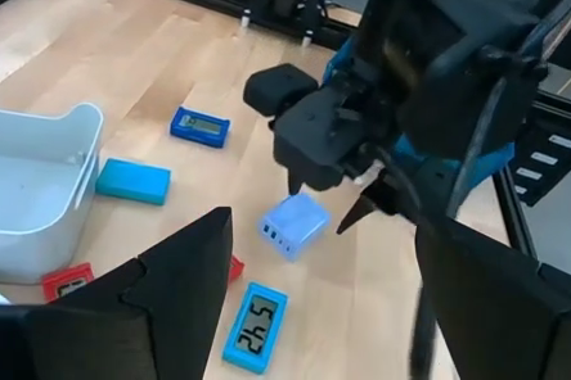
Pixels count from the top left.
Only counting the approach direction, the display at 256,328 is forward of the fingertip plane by 16.5cm.
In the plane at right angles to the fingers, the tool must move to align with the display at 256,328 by 3.3cm to the left and 18.7cm down.
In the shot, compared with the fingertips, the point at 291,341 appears lower.
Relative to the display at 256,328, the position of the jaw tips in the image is higher.
